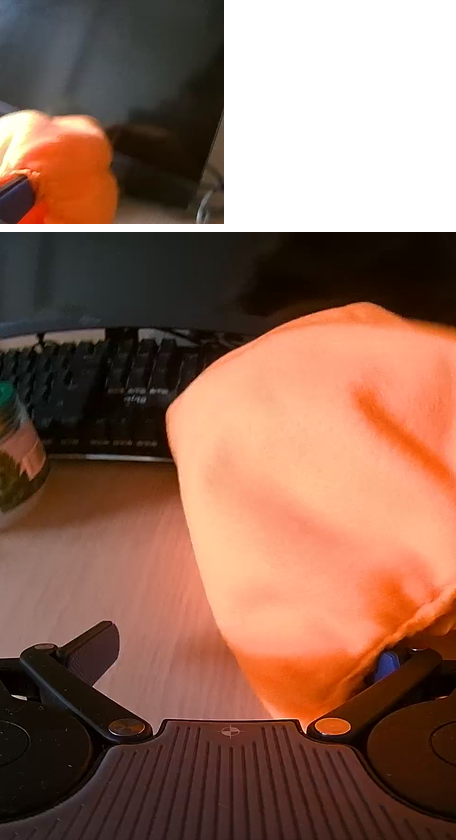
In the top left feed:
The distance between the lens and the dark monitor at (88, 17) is 381mm.
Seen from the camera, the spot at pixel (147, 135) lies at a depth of 345mm.
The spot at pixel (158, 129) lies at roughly 340mm from the camera.
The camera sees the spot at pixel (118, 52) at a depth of 364mm.
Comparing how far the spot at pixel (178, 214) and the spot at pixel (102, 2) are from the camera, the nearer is the spot at pixel (102, 2).
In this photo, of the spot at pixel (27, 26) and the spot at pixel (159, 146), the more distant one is the spot at pixel (27, 26).
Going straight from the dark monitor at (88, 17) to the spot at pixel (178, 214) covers 324mm.
